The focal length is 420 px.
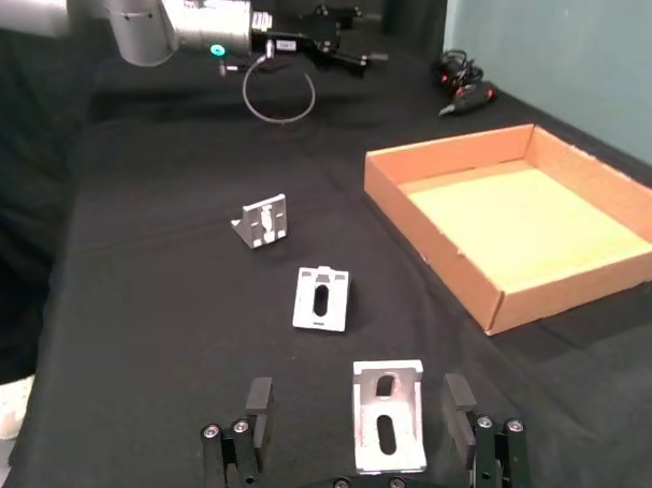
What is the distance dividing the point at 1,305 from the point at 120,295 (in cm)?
91.3

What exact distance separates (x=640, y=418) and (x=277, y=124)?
46.1 cm

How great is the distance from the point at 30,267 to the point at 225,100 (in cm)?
75.4

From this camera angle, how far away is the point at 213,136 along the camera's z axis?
512mm

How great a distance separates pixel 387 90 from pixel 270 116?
0.198 metres

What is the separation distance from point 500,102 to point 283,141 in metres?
0.335

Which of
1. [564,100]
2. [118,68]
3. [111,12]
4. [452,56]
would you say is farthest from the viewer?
[564,100]

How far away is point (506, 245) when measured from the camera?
35.5 cm

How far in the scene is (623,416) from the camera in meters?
0.238

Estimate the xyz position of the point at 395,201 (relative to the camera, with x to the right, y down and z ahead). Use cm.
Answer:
(6.0, -3.7, 36.2)

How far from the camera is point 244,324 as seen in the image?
28.5cm

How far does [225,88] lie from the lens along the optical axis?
64.0cm

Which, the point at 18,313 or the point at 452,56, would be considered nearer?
the point at 452,56

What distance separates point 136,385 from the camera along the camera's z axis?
0.248m

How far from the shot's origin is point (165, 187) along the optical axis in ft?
1.378

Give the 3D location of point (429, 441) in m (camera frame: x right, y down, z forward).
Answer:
(0.055, 0.105, 0.225)

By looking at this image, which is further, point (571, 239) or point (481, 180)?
point (481, 180)

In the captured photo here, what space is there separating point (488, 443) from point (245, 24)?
44.5cm

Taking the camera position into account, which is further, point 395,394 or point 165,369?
point 165,369

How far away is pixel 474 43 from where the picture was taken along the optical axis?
1.082m

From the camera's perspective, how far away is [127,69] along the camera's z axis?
698 mm

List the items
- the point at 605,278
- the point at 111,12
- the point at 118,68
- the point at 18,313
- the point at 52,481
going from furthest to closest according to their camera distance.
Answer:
the point at 18,313
the point at 118,68
the point at 111,12
the point at 605,278
the point at 52,481

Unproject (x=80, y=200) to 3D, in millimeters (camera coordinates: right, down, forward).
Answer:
(-234, -42, 401)
